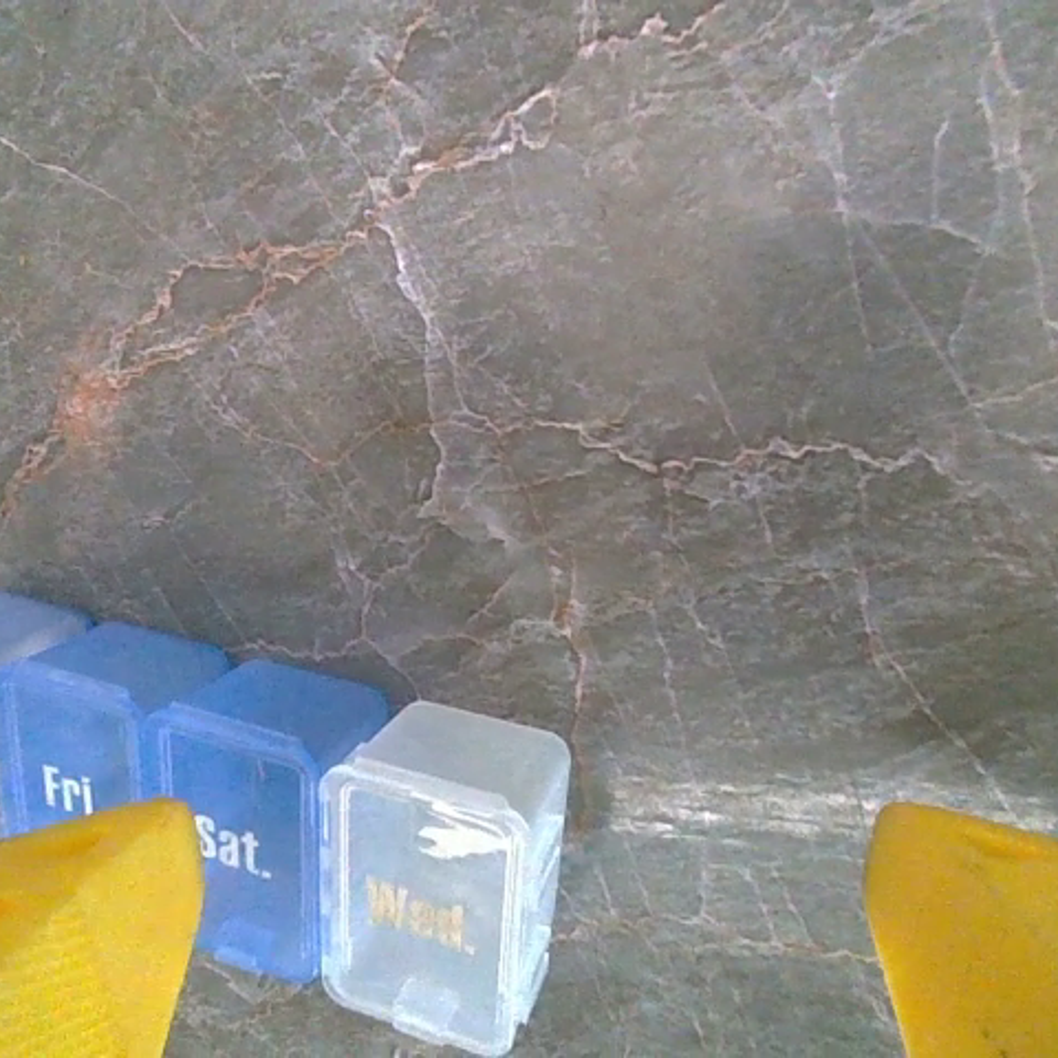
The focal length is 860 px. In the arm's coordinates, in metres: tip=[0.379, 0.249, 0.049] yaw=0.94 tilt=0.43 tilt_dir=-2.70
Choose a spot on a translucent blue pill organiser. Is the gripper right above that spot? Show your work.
Translucent blue pill organiser: at (382, 849)
Going straight down, the gripper lands at: (612, 725)
Error right in the picture ~ -0.024 m
Error up in the picture ~ -0.011 m
Picture right, in the arm's axes = (cos(yaw), sin(yaw)) = (cos(0.94), sin(0.94)) = (0.590, 0.808)
Picture up, in the arm's axes = (-sin(yaw), cos(yaw)) = (-0.808, 0.590)
Move = error right * picture right + error up * picture up = -0.024 * (0.590, 0.808) + (-0.011) * (-0.808, 0.590) = (-0.005, -0.026) m
New position = tip + move = (0.379, 0.249) + (-0.005, -0.026) = (0.374, 0.223) m
Length of the move = sqrt((-0.005)**2 + (-0.026)**2) = 0.026 m
Lined up (within 0.02 m)? 0.026 >= 0.02, so no
